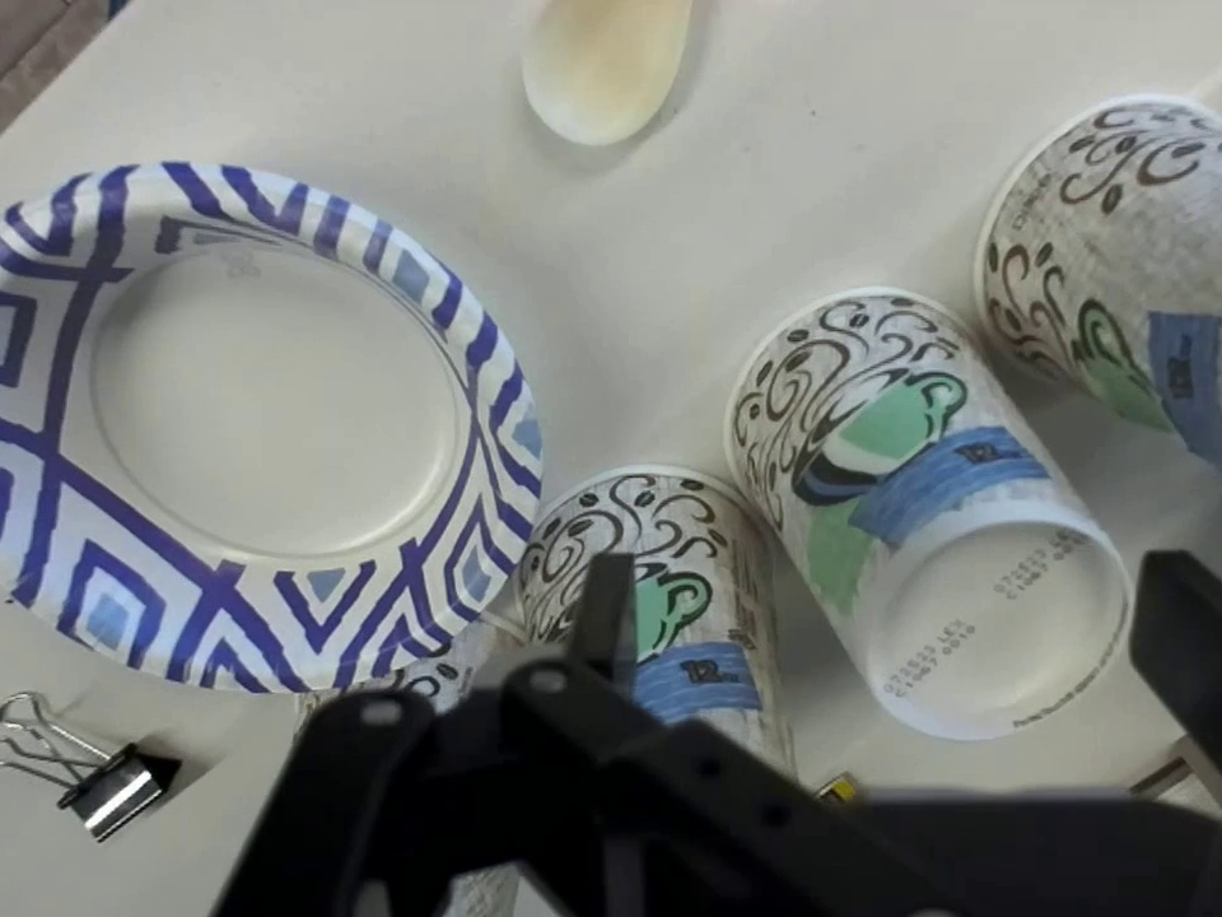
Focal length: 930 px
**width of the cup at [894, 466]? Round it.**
The cup at [894, 466] measures 6 cm across.

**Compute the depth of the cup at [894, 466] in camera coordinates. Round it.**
The z-distance from the camera to the cup at [894, 466] is 21 cm.

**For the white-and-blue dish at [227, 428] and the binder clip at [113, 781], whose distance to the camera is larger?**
As for the white-and-blue dish at [227, 428] and the binder clip at [113, 781], the farther away is the binder clip.

